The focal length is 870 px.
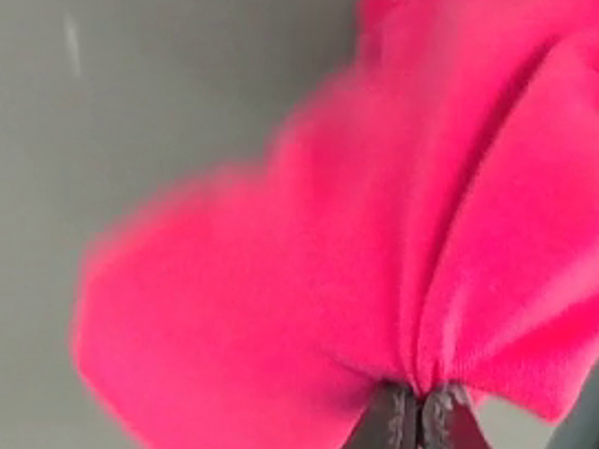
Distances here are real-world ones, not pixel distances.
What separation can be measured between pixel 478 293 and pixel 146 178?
29.8 centimetres

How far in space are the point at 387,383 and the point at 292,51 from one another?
0.300 metres

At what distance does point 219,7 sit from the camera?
0.413m

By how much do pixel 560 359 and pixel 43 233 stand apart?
0.319 meters

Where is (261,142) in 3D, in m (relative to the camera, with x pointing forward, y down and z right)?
(0.418, -0.038, -0.017)

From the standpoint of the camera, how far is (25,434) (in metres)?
0.419

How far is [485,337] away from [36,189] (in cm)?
31.7

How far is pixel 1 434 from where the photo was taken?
0.419 meters

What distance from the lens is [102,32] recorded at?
410mm

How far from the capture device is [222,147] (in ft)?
1.369

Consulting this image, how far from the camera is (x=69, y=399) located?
420 mm

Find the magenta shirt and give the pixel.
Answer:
(427, 220)

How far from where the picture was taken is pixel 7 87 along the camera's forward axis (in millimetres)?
409

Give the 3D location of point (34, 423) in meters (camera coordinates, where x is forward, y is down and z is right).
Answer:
(0.419, 0.094, -0.124)

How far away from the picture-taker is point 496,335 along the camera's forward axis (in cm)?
13.4
